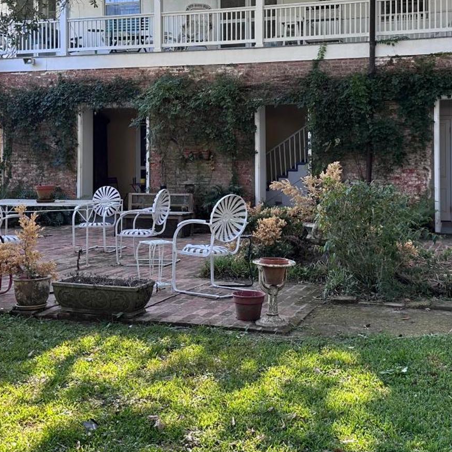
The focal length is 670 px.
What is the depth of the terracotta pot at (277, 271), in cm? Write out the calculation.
Edges: (253, 263), (295, 263)
True size ≈ 37.0 cm
Apparent size = 295 − 253 = 42 px
Depth = focal length × true size / apparent size = 670 × 37.0 / 42 = 590.2 cm
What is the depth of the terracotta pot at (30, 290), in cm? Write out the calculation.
Edges: (13, 287), (51, 287)
True size ≈ 35.3 cm
Apparent size = 51 − 13 = 38 px
Depth = focal length × true size / apparent size = 670 × 35.3 / 38 = 622.4 cm
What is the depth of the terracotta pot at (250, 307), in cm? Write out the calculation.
Edges: (248, 289), (248, 322)
True size ≈ 28.9 cm
Apparent size = 322 − 289 = 33 px
Depth = focal length × true size / apparent size = 670 × 28.9 / 33 = 586.8 cm
